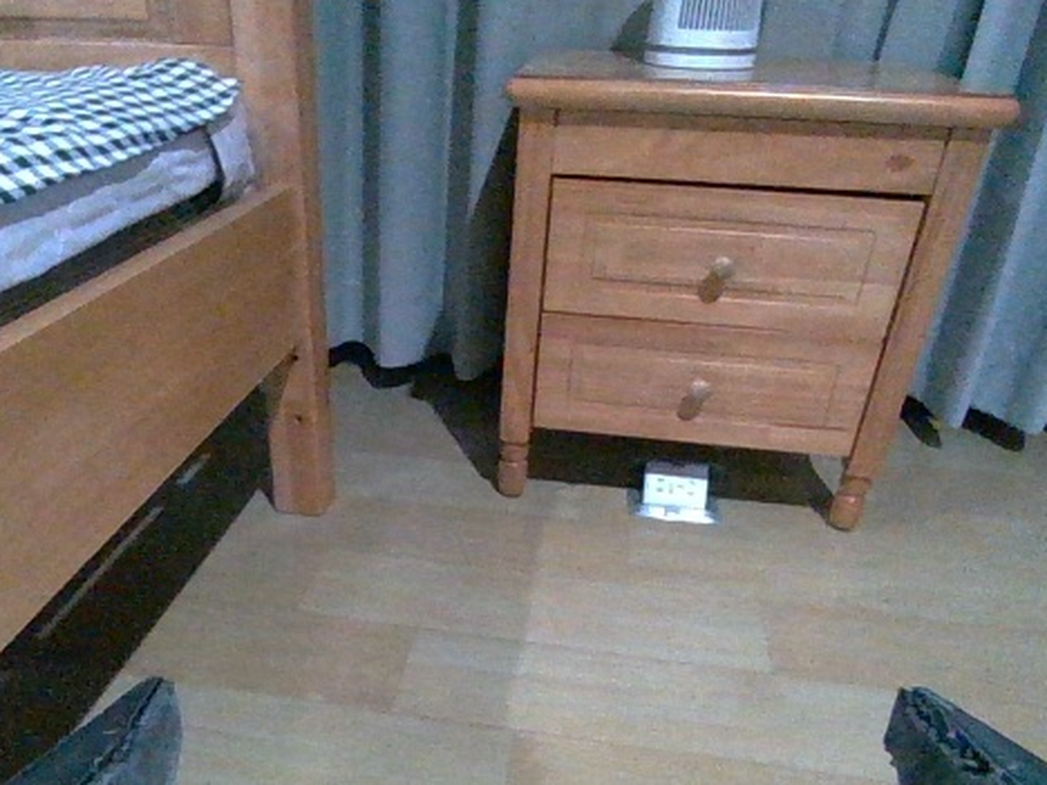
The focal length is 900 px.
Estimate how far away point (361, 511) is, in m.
1.151
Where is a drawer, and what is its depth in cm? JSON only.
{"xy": [806, 265], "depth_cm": 92.6}
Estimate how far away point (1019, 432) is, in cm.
135.8
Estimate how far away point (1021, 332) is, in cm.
118.9
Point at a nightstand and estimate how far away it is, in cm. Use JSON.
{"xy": [732, 247], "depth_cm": 93.1}
